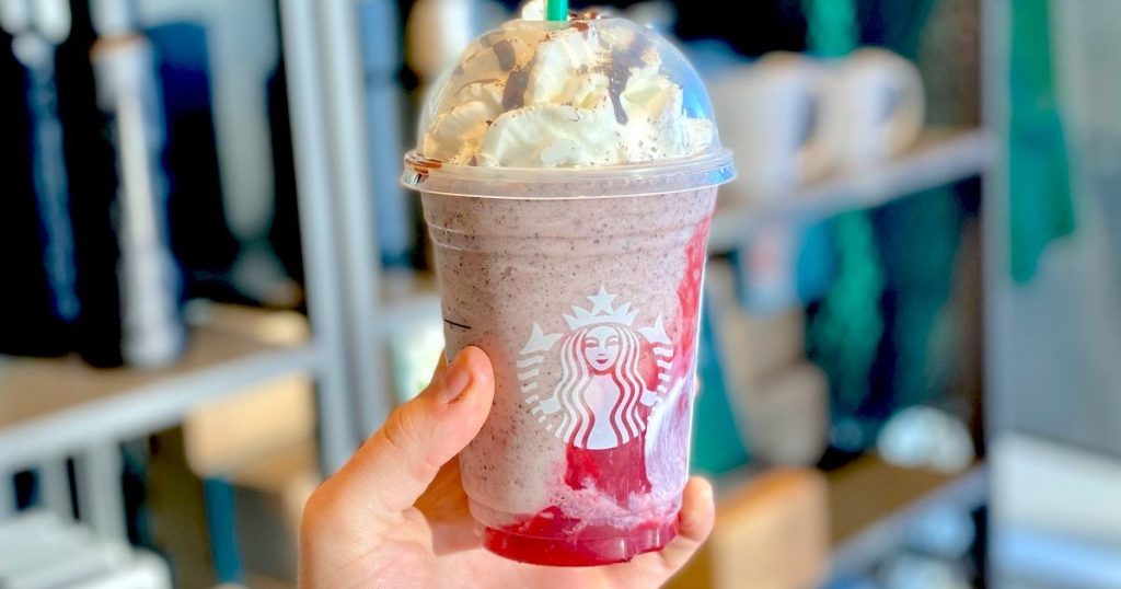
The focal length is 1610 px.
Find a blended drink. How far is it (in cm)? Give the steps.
Position in the image: (575, 278)
Opposite edges: (566, 23), (585, 561)
Size in pixels = sqrt((585 - 566)**2 + (561 - 23)**2) = 538 px
True size ~ 17.2 cm
Distance = focal length * true size / size in pixels = 1610 * 17.2 / 538 = 51.5 cm
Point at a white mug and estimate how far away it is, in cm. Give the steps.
Position in the image: (773, 125)
Opposite edges: (763, 199), (781, 53)
Size in pixels = sqrt((781 - 763)**2 + (199 - 53)**2) = 147 px
True size ~ 8.9 cm
Distance = focal length * true size / size in pixels = 1610 * 8.9 / 147 = 97.5 cm
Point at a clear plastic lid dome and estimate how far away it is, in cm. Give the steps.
Position in the image: (567, 102)
Opposite edges: (424, 108), (706, 95)
Size in pixels = sqrt((706 - 424)**2 + (108 - 95)**2) = 282 px
True size ~ 9.0 cm
Distance = focal length * true size / size in pixels = 1610 * 9.0 / 282 = 51.4 cm
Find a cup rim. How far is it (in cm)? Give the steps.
Position in the image: (568, 177)
Opposite edges: (401, 180), (735, 175)
Size in pixels = sqrt((735 - 401)**2 + (180 - 175)**2) = 334 px
True size ~ 10.3 cm
Distance = focal length * true size / size in pixels = 1610 * 10.3 / 334 = 49.6 cm
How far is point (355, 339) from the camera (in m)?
0.724
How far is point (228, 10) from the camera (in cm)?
78.5
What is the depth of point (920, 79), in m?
1.113
